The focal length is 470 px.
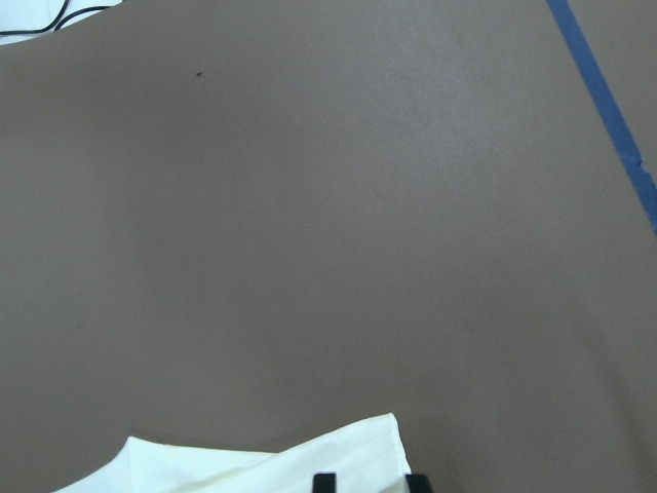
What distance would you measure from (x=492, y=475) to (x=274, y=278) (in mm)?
149

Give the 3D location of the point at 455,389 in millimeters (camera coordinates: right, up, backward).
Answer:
(63, -73, -239)

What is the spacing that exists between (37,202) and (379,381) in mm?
251

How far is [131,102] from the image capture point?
31.7 cm

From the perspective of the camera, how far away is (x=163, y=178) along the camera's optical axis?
30.0 centimetres

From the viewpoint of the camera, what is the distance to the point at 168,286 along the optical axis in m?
0.284

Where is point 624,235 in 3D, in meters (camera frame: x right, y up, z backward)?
(0.148, 0.005, -0.238)

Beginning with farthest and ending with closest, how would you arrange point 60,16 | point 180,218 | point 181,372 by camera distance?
1. point 60,16
2. point 180,218
3. point 181,372

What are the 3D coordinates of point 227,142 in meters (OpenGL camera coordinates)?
(-0.064, 0.064, -0.296)

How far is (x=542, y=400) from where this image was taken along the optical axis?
0.755 ft

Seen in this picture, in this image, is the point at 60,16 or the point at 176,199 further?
the point at 60,16

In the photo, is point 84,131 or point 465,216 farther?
point 84,131

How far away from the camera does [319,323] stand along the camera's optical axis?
26.0cm

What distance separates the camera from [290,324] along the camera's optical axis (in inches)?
10.38

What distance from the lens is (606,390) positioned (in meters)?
0.225

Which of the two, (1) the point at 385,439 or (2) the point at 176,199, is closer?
(1) the point at 385,439

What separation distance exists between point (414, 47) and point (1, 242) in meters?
0.294

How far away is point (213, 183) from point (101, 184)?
78mm

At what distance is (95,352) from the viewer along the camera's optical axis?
0.284m

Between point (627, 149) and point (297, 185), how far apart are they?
0.178m

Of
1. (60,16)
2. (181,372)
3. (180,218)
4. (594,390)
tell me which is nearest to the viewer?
(594,390)

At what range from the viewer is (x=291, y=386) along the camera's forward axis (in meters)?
0.256

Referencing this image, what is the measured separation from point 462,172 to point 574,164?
2.25 inches
